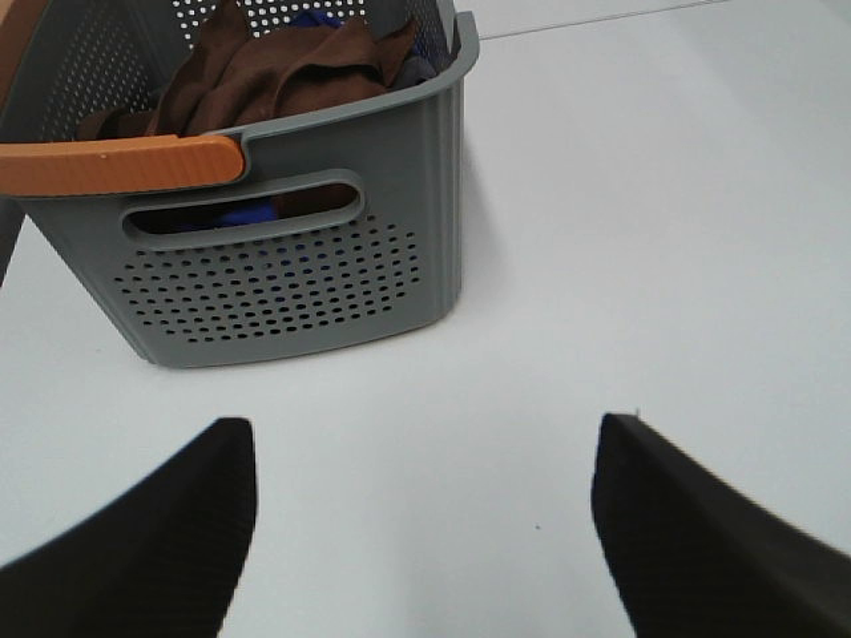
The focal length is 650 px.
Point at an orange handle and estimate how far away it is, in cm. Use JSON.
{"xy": [121, 162], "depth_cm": 29.0}
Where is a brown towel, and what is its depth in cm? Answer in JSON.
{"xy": [307, 68], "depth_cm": 41.6}
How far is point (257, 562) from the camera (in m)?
0.360
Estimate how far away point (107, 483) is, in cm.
39.8
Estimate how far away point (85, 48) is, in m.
0.471
